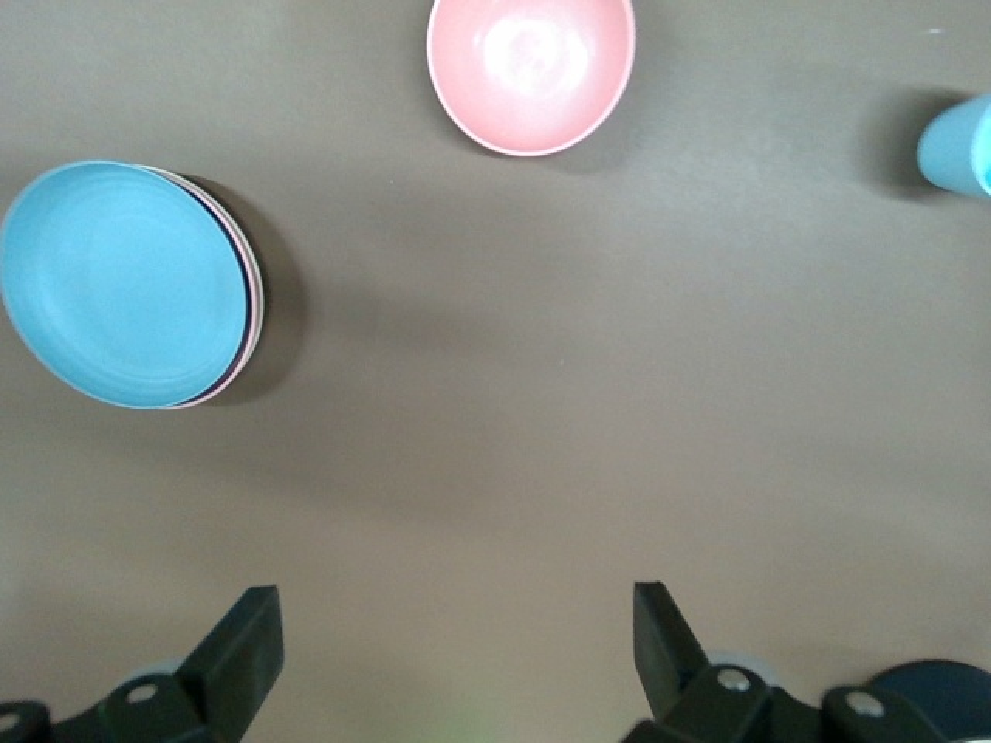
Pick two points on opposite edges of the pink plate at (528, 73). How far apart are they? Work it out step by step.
Actual span: about 13.2 cm
Edge pixels: (432, 78), (627, 78)
Span in the image = 627 - 432 = 195 px
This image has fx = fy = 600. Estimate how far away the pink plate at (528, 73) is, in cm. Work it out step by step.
Distance from the camera = focal length * actual span / span in the image = 600 * 13.2 / 195 = 40.6 cm
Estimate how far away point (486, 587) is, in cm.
58.3
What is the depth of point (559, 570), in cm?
56.8
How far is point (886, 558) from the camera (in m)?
0.534
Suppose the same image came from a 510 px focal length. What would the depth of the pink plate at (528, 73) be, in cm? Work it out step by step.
Distance from the camera = focal length * actual span / span in the image = 510 * 13.2 / 195 = 34.5 cm
